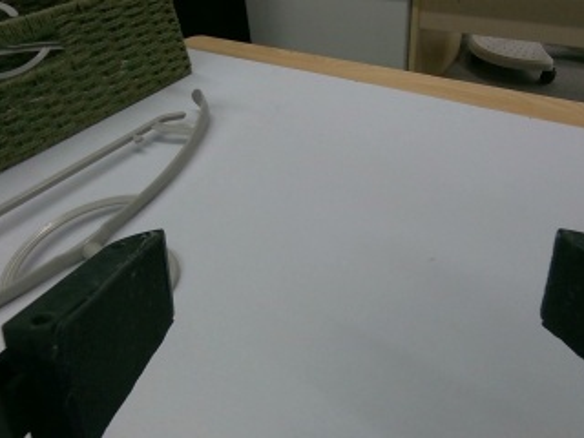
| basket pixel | (52, 90) |
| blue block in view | false |
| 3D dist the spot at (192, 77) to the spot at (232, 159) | 22 centimeters |
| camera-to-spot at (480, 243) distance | 27 centimeters |
